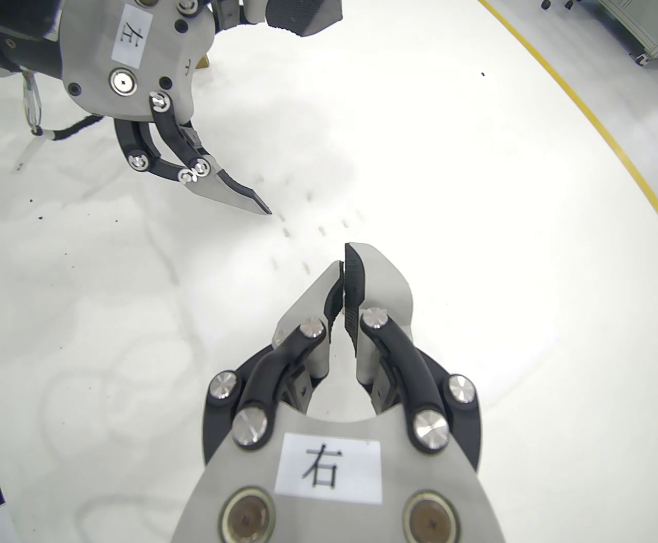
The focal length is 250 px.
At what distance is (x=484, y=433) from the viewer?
152 millimetres

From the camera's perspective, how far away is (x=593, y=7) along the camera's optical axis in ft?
5.675

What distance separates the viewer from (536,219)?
0.658 ft

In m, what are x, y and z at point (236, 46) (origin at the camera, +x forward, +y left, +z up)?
(0.227, 0.099, 0.202)

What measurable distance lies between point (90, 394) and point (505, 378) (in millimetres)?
271

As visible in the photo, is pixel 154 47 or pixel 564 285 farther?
pixel 564 285

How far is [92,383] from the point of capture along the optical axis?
0.470 feet

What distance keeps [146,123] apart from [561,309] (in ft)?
0.976

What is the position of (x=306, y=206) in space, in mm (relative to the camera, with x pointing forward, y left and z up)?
(185, 23, 38)

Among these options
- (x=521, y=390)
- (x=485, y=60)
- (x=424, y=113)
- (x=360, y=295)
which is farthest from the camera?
(x=485, y=60)

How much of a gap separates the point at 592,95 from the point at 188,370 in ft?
7.518

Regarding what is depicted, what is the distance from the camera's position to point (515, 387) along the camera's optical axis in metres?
0.162

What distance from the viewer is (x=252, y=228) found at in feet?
0.581

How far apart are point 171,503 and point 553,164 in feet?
1.257

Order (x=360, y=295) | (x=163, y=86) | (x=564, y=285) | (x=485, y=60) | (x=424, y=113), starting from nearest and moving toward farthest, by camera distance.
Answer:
(x=360, y=295)
(x=163, y=86)
(x=564, y=285)
(x=424, y=113)
(x=485, y=60)

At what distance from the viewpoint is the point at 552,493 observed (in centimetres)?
14.4

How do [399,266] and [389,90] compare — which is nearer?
[399,266]

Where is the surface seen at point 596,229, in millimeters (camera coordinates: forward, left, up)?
(204, -220, 23)

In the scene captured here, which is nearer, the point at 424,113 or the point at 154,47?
the point at 154,47

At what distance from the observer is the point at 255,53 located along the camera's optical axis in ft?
0.740

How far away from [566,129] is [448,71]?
13.0 cm

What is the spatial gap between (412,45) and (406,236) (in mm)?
210

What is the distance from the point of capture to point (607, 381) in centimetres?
16.8
